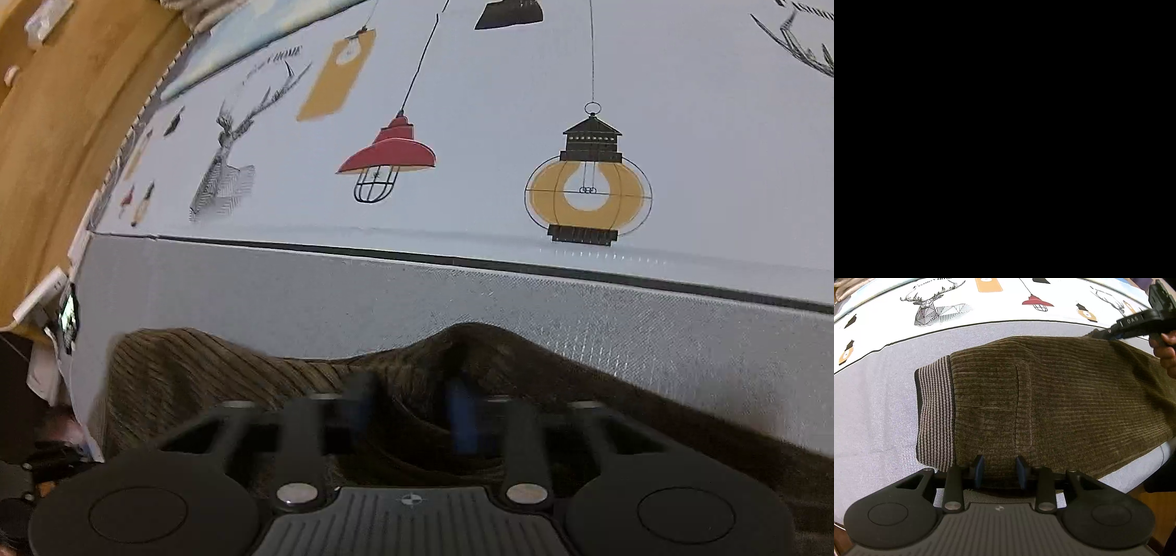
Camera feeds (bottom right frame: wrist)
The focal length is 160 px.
Along the camera's viewing axis, the striped waistband at x=934, y=415 is 13.5 cm out.
The distance separating the grey bedcover at x=877, y=417 and the striped waistband at x=934, y=415 is roughly 14.9 cm.
In this photo, of the spot at pixel x=1012, y=358 and the grey bedcover at x=877, y=417, the more distant one is the grey bedcover at x=877, y=417.
Between the spot at pixel x=916, y=501 and the spot at pixel x=1039, y=406, the nearer to the camera turns out to be the spot at pixel x=916, y=501.
The depth of the spot at pixel x=981, y=394 is 14.4 cm.
Looking at the spot at pixel x=1059, y=354 and the spot at pixel x=1014, y=293, what sits nearer the lens is the spot at pixel x=1059, y=354.
The camera's distance to the spot at pixel x=1022, y=312 comes out to 27.3 cm.
